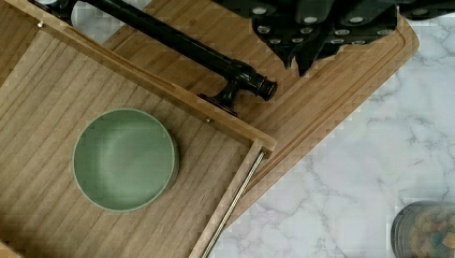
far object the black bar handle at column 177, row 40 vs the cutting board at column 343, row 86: The cutting board
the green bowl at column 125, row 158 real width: 5 inches
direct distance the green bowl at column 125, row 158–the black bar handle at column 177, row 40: 6 inches
